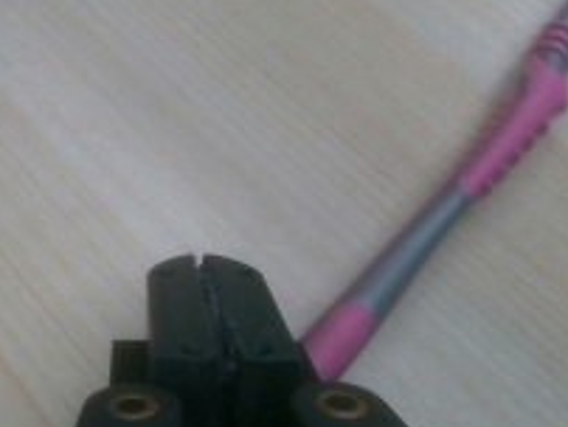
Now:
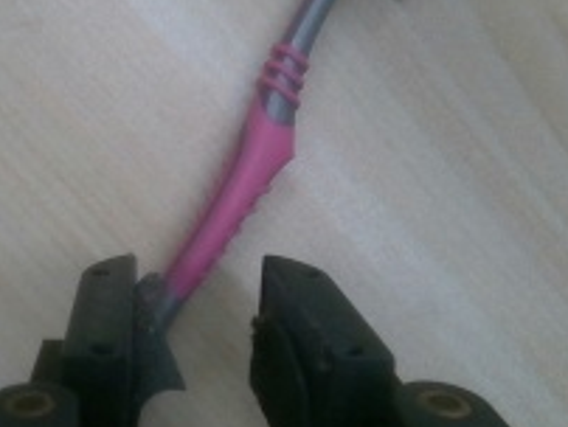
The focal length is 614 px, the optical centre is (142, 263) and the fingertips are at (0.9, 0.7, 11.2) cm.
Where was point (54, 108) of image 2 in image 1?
[324, 78]
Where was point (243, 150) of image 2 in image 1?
[524, 92]
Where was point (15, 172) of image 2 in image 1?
[290, 127]
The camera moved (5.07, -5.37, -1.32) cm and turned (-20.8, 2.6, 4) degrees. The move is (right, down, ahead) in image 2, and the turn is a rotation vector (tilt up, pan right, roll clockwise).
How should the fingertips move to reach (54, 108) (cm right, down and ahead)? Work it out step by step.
Same point in image 1: (324, 78)
Lens distortion: small
Corrected for the turn = (324, 78) rotated by (20.8, -2.6, -4) degrees = (304, -219)
Parallax in y = -219 - 108 = -327 px
Pixels from centre = -219 - 263 = -482 px
Depth = (focal length * move down - pixels from centre * move ahead) / parallax = (614 * (-5.37) - (-482) * (-1.32)) / (-327) = (-3297.18 - 636.24) / (-327) = -3933.42 / (-327) = 12.0 cm
Right of the camera = (x - centre x) * depth / focal length = (54 - 142) * 12.0 / 614 = -1.7 cm
Down from the camera = (y - centre y) * depth / focal length = (108 - 263) * 12.0 / 614 = -3.0 cm
Offset = (right, down, depth) - fingertips = (-1.7, -3.0, 12.0) - (0.9, 0.7, 11.2) = (-2.6, -3.7, 0.8) cm
Between the fingers? no
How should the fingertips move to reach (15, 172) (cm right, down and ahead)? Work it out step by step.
Same point in image 1: (290, 127)
Lens distortion: small
Corrected for the turn = (290, 127) rotated by (20.8, -2.6, -4) degrees = (263, -148)
Parallax in y = -148 - 172 = -320 px
Pixels from centre = -148 - 263 = -411 px
Depth = (focal length * move down - pixels from centre * move ahead) / parallax = (614 * (-5.37) - (-411) * (-1.32)) / (-320) = (-3297.18 - 542.52) / (-320) = -3839.7 / (-320) = 12.0 cm
Right of the camera = (x - centre x) * depth / focal length = (15 - 142) * 12.0 / 614 = -2.5 cm
Down from the camera = (y - centre y) * depth / focal length = (172 - 263) * 12.0 / 614 = -1.8 cm
Offset = (right, down, depth) - fingertips = (-2.5, -1.8, 12.0) - (0.9, 0.7, 11.2) = (-3.4, -2.5, 0.8) cm
Between the fingers? no
